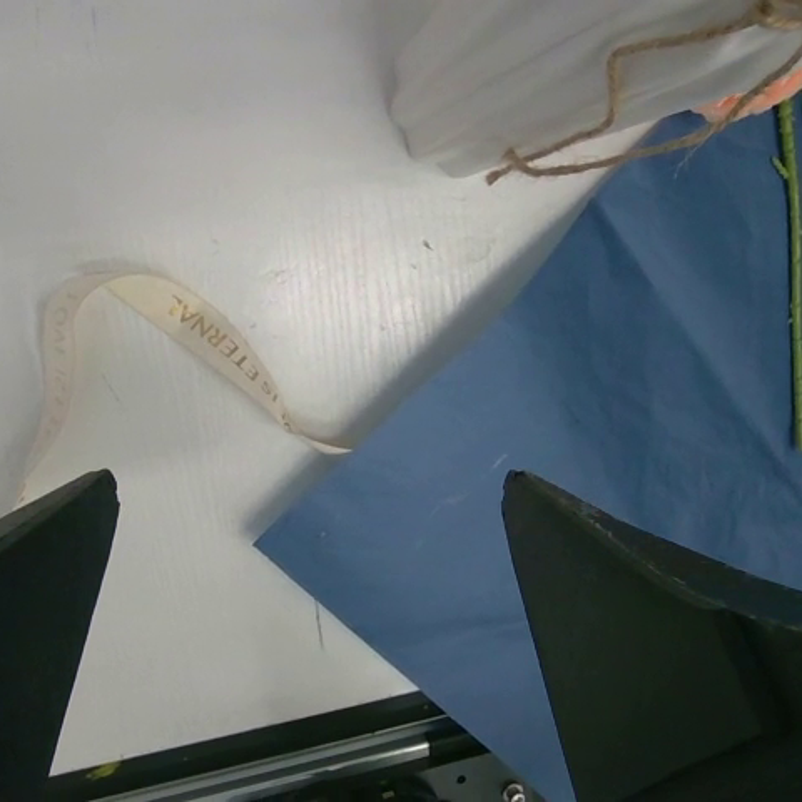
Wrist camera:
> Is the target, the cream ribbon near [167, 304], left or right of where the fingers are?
Left.
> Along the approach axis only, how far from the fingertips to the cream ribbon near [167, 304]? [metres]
0.170 metres.
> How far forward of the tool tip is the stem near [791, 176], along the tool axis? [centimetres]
26.9 centimetres.
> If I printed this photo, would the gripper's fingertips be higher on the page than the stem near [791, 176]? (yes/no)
No.
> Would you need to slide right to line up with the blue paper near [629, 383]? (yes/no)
Yes.
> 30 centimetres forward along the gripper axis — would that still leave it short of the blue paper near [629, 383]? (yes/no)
No.
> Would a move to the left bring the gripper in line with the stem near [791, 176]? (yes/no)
No.
